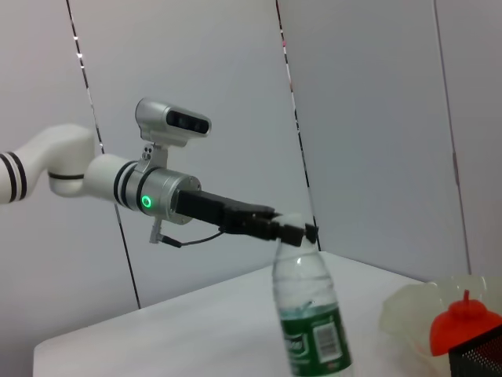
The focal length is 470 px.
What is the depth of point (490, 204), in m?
0.627
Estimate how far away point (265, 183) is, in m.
1.004
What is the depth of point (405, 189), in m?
0.767
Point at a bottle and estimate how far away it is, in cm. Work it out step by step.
Position in the image: (318, 351)
Edge pixels: (280, 318), (337, 304)
Size in pixels = √((337 - 280)² + (318 - 304)²) = 59 px
Real size ≈ 5.7 cm
Distance = focal length × real size / size in pixels = 470 × 5.7 / 59 = 45.4 cm
